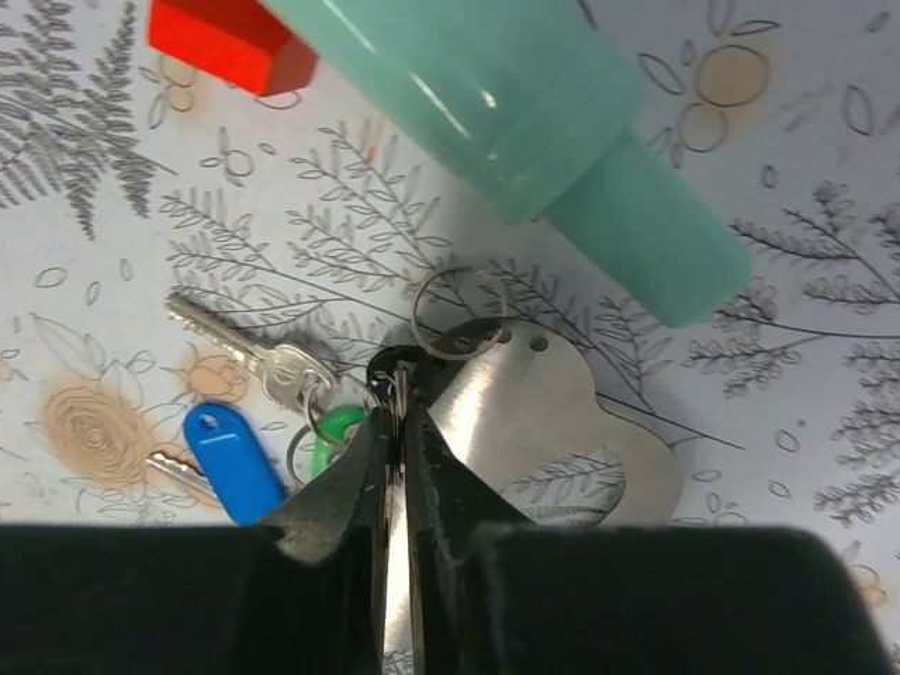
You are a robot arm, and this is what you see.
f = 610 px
If the photo is revealed on screen with an upward wipe, which of the red cap seen at 224,35 or the blue tag seen at 224,446 shows up first?
the blue tag

Of the left or right border of the picture, which does the red cap seen at 224,35 sit nearer to?
left

Could the gripper sweep through the whole left half of the photo and hit the blue tag seen at 224,446?
yes

To grab the red cap seen at 224,35, should the gripper move toward the right or left side of the image?
left

